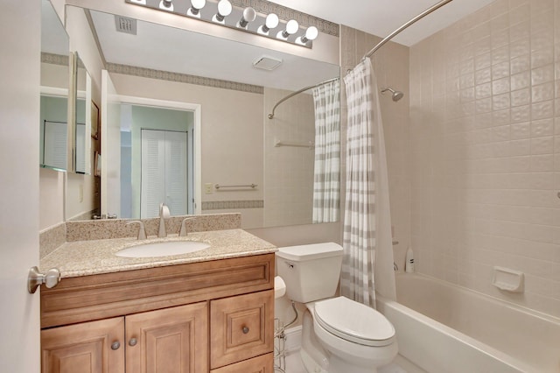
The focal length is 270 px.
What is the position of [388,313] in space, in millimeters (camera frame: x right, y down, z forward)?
(725, 848, 1796)

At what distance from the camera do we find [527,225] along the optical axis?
173 cm

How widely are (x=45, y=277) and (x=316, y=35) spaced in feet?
6.53

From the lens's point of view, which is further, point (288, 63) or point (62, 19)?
point (288, 63)

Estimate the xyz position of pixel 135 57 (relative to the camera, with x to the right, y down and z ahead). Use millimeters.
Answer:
(-801, -714, 1480)

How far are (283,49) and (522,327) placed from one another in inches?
94.5

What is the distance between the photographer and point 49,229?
1098 mm

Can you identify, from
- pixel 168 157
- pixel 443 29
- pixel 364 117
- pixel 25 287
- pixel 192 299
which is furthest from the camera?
pixel 443 29

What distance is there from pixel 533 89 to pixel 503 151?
0.40 metres

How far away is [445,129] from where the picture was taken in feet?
7.30

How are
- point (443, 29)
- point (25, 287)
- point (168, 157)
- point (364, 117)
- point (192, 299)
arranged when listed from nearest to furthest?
point (25, 287) → point (192, 299) → point (168, 157) → point (364, 117) → point (443, 29)

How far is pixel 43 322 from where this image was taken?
872 millimetres

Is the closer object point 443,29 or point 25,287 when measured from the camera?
point 25,287

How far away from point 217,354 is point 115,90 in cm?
142

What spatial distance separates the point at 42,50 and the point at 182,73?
66cm

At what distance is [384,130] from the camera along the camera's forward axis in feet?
7.86

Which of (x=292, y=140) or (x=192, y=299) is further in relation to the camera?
(x=292, y=140)

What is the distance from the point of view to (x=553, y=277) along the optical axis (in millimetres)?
1617

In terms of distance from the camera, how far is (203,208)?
1.63 metres

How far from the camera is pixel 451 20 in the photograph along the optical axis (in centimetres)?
213

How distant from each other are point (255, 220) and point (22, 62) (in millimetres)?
1367

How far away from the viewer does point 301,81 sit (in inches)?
78.5

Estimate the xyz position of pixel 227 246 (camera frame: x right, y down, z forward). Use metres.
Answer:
(-0.25, 0.28, 1.26)
